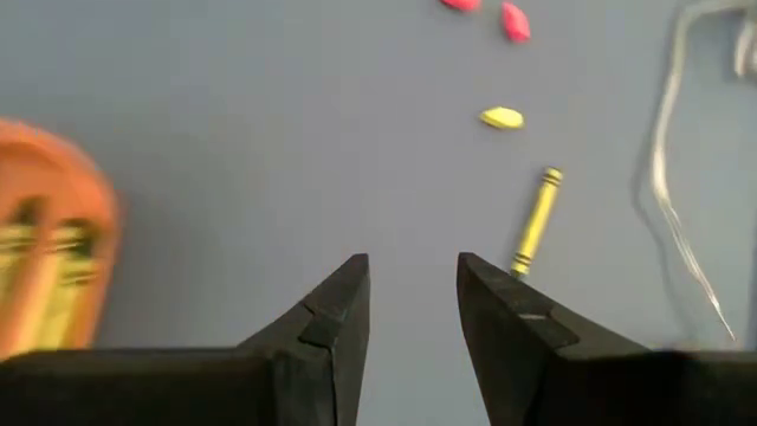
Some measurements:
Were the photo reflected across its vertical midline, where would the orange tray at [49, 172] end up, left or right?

Right

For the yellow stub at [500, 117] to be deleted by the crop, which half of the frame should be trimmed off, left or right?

Right

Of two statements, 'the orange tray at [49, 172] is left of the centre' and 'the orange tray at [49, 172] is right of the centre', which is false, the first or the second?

The second

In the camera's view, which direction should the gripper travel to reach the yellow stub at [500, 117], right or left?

Right

